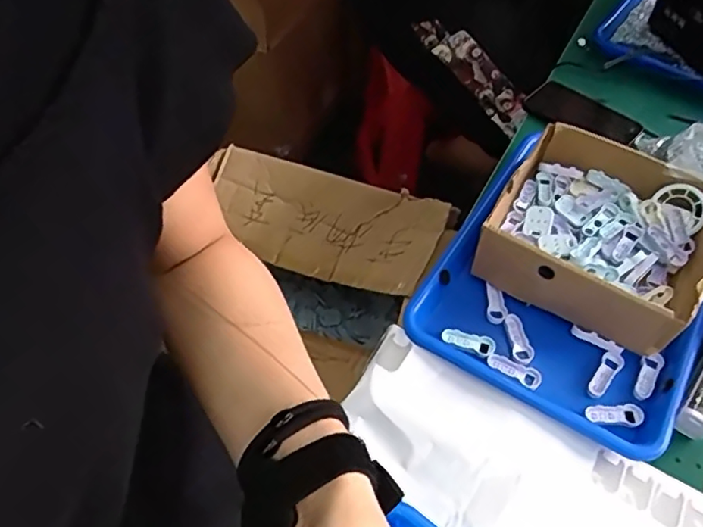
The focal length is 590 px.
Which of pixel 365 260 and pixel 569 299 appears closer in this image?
pixel 569 299

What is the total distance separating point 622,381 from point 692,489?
0.11 metres

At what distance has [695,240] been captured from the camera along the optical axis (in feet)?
1.94

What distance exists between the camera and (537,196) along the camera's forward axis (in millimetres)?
669

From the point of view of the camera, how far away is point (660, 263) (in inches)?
23.53

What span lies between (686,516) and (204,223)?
45.1 centimetres

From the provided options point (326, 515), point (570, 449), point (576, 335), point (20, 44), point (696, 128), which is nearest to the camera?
point (20, 44)

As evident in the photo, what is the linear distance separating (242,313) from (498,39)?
0.95 metres

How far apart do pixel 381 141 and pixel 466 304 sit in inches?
42.83

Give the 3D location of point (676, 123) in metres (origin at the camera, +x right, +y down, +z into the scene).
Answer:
(0.450, -0.195, 0.789)

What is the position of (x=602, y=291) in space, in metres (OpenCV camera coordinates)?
(0.222, 0.025, 0.507)

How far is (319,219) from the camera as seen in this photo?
0.98 meters

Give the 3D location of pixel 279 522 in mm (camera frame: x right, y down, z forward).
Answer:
(-30, 107, 248)

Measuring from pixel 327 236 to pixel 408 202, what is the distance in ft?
0.47

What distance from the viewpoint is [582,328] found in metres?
0.56

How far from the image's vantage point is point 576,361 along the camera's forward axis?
0.55m

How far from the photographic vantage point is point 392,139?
1.58m

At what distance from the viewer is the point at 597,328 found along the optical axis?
0.55 m

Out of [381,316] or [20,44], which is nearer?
[20,44]

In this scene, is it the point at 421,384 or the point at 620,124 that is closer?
the point at 421,384

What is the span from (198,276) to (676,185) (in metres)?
0.51

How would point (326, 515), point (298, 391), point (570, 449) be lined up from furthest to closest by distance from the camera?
point (570, 449) → point (298, 391) → point (326, 515)

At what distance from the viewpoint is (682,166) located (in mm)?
605
